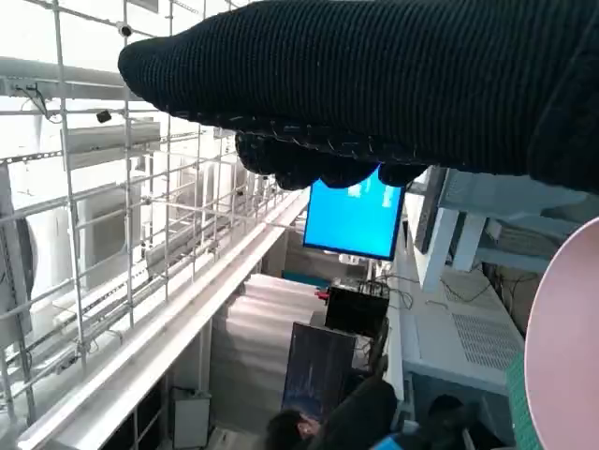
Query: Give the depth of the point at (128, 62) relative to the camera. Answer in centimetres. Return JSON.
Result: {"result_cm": 7.9}
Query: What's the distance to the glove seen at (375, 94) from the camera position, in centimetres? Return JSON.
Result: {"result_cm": 6.3}
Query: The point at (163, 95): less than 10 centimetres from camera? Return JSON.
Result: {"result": true}
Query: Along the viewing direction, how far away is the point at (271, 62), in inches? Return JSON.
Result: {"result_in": 2.6}
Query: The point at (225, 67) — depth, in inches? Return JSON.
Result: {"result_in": 2.8}
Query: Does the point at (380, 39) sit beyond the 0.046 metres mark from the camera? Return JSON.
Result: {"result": true}
